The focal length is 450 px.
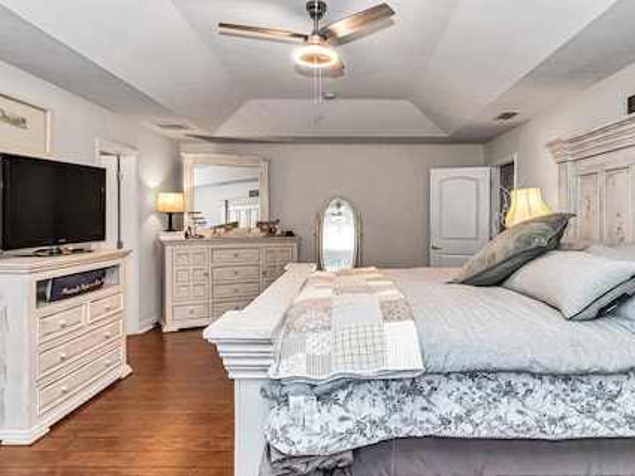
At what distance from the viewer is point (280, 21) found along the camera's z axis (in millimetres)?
2819

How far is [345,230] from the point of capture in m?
5.94

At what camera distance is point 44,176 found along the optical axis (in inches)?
119

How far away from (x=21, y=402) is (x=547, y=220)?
9.57 feet

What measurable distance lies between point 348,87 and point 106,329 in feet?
9.84

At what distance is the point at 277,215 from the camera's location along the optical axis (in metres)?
6.03

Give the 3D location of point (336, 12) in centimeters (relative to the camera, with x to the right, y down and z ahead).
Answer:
(12, -137, 266)

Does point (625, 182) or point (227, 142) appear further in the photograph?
point (227, 142)

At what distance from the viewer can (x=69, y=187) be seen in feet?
10.7

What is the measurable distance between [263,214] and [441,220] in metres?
2.25

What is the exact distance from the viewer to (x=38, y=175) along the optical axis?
2976mm

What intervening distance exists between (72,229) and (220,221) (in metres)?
2.36

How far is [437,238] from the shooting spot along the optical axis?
5.46 m

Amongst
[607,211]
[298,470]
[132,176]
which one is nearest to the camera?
[298,470]

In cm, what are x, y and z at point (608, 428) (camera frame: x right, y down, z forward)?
(90, 59, 134)

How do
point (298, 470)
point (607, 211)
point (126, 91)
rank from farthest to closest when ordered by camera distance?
point (126, 91), point (607, 211), point (298, 470)

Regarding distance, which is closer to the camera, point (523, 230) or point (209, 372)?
point (523, 230)

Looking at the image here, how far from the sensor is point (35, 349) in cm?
266

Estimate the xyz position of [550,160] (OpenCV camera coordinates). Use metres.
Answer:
(2.02, -0.67, 3.70)

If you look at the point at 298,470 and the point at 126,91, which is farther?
the point at 126,91

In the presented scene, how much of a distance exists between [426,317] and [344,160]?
4672mm

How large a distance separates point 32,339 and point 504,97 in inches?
140

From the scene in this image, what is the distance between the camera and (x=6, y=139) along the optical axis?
2.99 m
